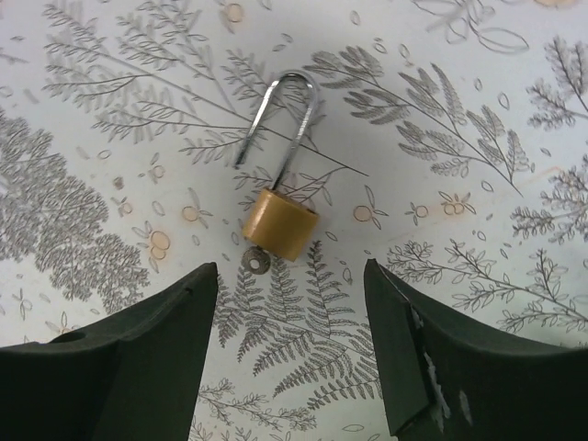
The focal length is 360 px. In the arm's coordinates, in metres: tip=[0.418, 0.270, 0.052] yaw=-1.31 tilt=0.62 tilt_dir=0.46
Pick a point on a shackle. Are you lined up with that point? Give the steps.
Shackle: pixel (290, 73)
Spot straight below the gripper: (299, 250)
Error right in the image: about -0.004 m
Error up in the image: about 0.081 m
Image right, in the arm's axes = (cos(yaw), sin(yaw)) = (cos(-1.31), sin(-1.31)) = (0.258, -0.966)
Image up, in the arm's axes = (-sin(yaw), cos(yaw)) = (0.966, 0.258)
Move = error right * image right + error up * image up = -0.004 * (0.258, -0.966) + 0.081 * (0.966, 0.258) = (0.077, 0.025) m
New position = tip + move = (0.418, 0.270) + (0.077, 0.025) = (0.495, 0.295) m
Distance to move = sqrt(0.077^2 + 0.025^2) = 0.081 m
Lined up (within 0.02 m)? 0.081 >= 0.02, so no
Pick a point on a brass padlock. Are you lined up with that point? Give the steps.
Brass padlock: pixel (280, 224)
Spot straight below the gripper: (299, 250)
Error right in the image: about -0.008 m
Error up in the image: about 0.013 m
Image right, in the arm's axes = (cos(yaw), sin(yaw)) = (cos(-1.31), sin(-1.31)) = (0.258, -0.966)
Image up, in the arm's axes = (-sin(yaw), cos(yaw)) = (0.966, 0.258)
Move = error right * image right + error up * image up = -0.008 * (0.258, -0.966) + 0.013 * (0.966, 0.258) = (0.010, 0.011) m
New position = tip + move = (0.418, 0.270) + (0.010, 0.011) = (0.428, 0.281) m
Distance to move = sqrt(0.010^2 + 0.011^2) = 0.015 m
Lined up (within 0.02 m)? 0.015 < 0.02, so yes
